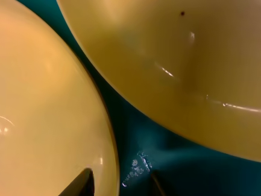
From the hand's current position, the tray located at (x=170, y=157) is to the right.
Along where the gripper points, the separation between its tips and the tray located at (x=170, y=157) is 0.017 metres.
